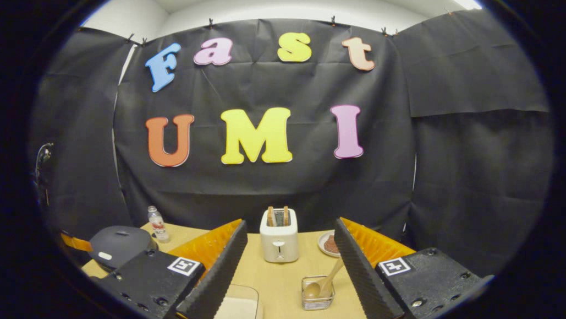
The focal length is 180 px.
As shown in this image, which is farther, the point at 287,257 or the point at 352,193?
the point at 352,193

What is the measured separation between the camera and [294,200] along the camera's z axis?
0.865m

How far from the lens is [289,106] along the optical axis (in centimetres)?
86.8

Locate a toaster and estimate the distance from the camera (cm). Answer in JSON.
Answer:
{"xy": [279, 234], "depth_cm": 50.6}

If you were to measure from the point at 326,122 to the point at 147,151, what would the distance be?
3.272ft

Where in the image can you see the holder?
(317, 292)

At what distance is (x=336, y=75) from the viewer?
865mm

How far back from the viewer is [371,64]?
2.844 ft

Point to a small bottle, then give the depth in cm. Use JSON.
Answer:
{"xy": [157, 223], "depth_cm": 53.8}

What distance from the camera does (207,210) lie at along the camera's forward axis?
837 millimetres

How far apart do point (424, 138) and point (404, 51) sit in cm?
72.5

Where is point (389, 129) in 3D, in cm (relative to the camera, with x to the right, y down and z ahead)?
(61.6, -19.1, 87.0)

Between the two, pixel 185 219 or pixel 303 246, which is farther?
pixel 185 219

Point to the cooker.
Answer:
[115, 245]

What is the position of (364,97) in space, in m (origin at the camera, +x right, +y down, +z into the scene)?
(0.460, -0.392, 0.859)

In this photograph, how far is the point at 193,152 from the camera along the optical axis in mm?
821

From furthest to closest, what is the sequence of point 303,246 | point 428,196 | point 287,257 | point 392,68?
point 392,68
point 428,196
point 303,246
point 287,257

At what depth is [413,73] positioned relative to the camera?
76.4 centimetres

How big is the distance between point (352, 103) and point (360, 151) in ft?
0.980

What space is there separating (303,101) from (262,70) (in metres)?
0.300

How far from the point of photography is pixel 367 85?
860 mm
